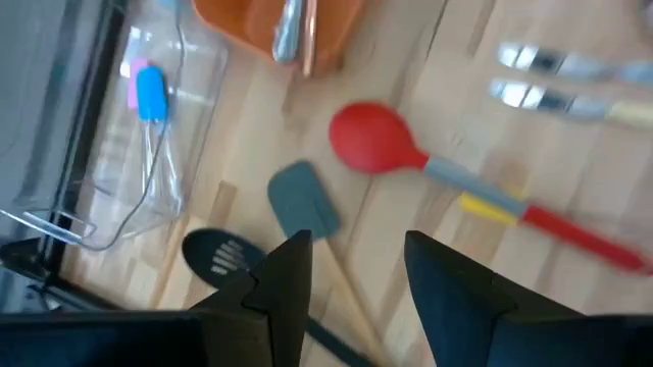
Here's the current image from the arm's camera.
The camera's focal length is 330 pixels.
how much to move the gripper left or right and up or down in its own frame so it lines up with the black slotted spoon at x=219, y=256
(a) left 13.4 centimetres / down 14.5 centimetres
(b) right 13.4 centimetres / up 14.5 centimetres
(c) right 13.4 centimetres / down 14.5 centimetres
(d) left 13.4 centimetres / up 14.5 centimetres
(a)

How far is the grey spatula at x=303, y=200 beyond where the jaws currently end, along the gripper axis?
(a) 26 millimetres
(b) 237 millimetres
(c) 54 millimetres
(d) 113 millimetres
(b)

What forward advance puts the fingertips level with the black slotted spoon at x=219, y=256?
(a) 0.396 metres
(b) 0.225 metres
(b)

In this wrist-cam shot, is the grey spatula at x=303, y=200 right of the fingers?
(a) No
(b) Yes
(a)

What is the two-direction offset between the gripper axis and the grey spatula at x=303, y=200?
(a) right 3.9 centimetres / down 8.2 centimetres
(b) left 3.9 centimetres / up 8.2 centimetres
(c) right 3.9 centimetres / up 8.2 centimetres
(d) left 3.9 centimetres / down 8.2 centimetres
(d)

